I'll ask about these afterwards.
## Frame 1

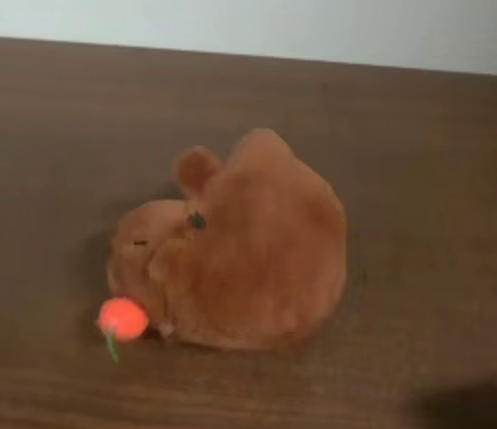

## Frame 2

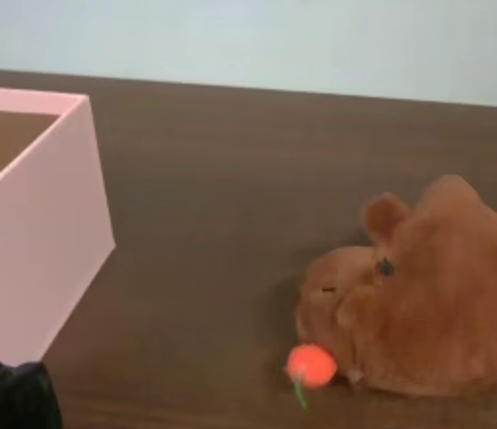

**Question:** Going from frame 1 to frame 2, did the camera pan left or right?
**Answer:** Left.

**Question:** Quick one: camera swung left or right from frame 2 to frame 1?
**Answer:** Right.

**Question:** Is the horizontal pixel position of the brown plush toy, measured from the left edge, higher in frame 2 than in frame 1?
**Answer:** Yes.

